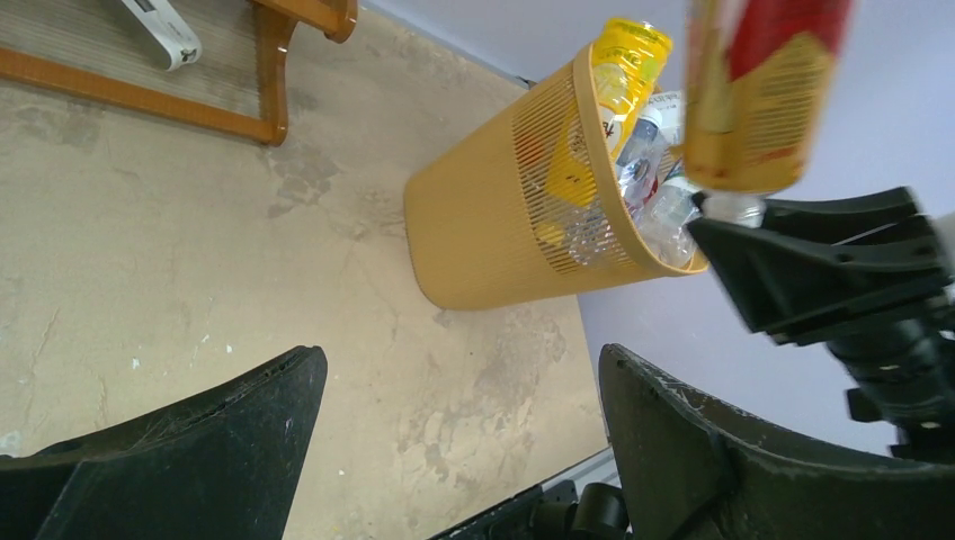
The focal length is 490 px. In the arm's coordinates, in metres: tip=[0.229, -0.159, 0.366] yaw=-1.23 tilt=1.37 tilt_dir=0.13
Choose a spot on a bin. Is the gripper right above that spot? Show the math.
Bin: at (485, 218)
Spot straight below the gripper: (136, 440)
Error right in the picture ≈ 0.231 m
Error up in the picture ≈ 0.241 m
Picture right, in the arm's axes = (cos(yaw), sin(yaw)) = (cos(-1.23), sin(-1.23)) = (0.334, -0.942)
Picture up, in the arm's axes = (-sin(yaw), cos(yaw)) = (0.942, 0.334)
Move = error right × picture right + error up × picture up = 0.231 × (0.334, -0.942) + 0.241 × (0.942, 0.334) = (0.304, -0.137) m
New position = tip + move = (0.229, -0.159) + (0.304, -0.137) = (0.533, -0.296) m
Length of the move = √(0.304² + (-0.137)²) = 0.333 m
Lined up (within 0.02 m)? 0.333 ≥ 0.02, so no
